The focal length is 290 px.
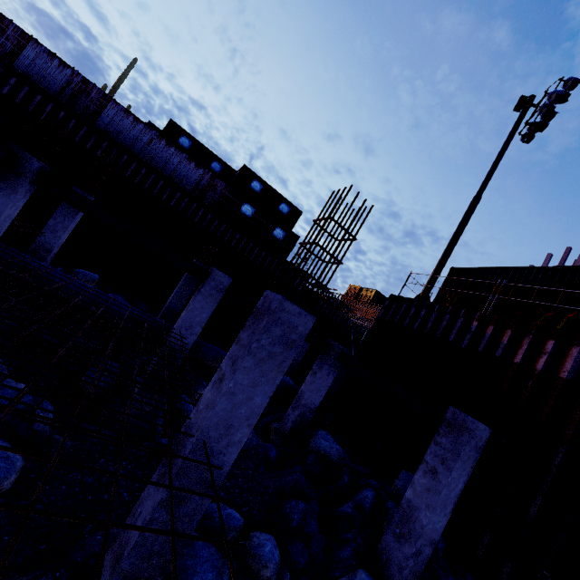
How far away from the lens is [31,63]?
1493 cm

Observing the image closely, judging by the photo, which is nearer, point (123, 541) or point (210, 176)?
point (123, 541)

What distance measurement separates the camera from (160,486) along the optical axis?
2523mm

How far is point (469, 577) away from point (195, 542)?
597 centimetres

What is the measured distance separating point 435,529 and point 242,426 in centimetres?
494

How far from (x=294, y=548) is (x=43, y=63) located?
23.3m

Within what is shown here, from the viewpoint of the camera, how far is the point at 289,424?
10.0 m

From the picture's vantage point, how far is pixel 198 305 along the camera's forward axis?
8.12m

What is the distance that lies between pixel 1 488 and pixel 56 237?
9.22 metres

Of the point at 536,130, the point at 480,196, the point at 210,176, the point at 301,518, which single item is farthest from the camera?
the point at 210,176

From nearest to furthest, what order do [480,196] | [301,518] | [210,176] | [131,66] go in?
[301,518], [480,196], [210,176], [131,66]

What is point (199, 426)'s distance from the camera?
11.7ft

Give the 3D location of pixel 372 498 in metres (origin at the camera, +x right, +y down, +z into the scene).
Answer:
(2.13, 5.37, 7.45)

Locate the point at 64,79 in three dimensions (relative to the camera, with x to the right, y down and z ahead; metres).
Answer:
(-12.07, -11.29, 15.54)

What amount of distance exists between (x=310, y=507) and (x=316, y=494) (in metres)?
0.92

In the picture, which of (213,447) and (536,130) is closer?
(213,447)

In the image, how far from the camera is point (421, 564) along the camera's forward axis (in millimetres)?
5633

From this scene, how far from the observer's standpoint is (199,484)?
140 inches

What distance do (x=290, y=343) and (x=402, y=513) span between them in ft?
16.3

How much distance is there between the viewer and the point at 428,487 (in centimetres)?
580

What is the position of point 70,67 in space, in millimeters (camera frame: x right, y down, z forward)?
(-11782, -11927, 15547)

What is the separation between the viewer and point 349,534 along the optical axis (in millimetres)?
6570

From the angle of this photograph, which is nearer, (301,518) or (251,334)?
(251,334)
